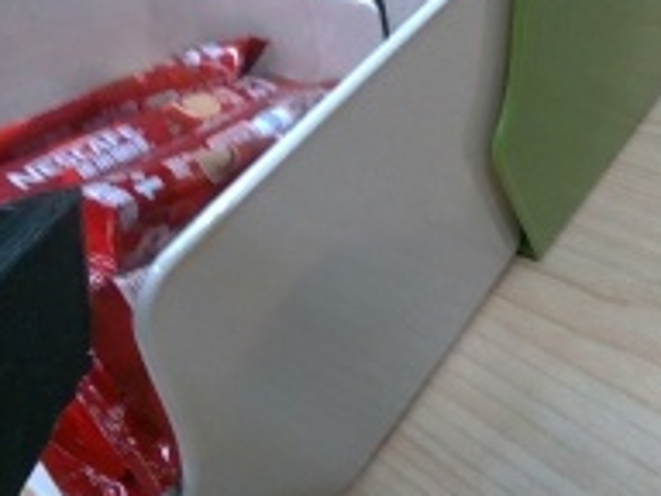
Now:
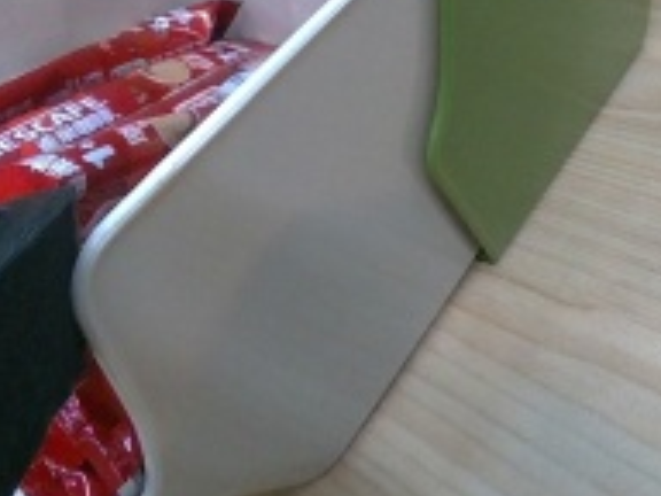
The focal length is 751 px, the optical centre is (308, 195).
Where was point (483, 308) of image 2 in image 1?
[526, 299]
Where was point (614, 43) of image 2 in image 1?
[654, 64]
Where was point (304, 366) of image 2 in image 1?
[376, 332]
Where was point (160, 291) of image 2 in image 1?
[277, 242]
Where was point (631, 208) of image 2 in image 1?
out of view
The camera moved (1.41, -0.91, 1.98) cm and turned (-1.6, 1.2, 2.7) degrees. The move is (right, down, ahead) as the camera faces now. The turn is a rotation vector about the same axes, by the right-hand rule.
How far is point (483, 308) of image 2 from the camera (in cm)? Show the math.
Same point in image 1: (526, 299)
Lens distortion: small
Without the rotation = (526, 299) rotated by (1.6, -1.2, -2.7) degrees = (512, 267)
Shift in y = 267 − 308 = -41 px
Pixels from centre = 267 − 195 = 72 px
Depth = (focal length × move down − pixels from centre × move ahead) ÷ shift = (751 × (-0.91) − 72 × 1.98) ÷ (-41) = (-683.41 − 142.56) ÷ (-41) = -825.97 ÷ (-41) = 20.1 cm
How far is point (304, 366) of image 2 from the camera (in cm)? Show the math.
Same point in image 1: (376, 332)
Lens distortion: small
Without the rotation = (376, 332) rotated by (1.6, -1.2, -2.7) degrees = (366, 307)
Shift in x = 366 − 304 = 62 px
Pixels from centre = 366 − 308 = 58 px
Depth = (focal length × move right − pixels from centre × move ahead) ÷ shift = (751 × 1.41 − 58 × 1.98) ÷ 62 = (1058.91 − 114.84) ÷ 62 = 944.07 ÷ 62 = 15.2 cm
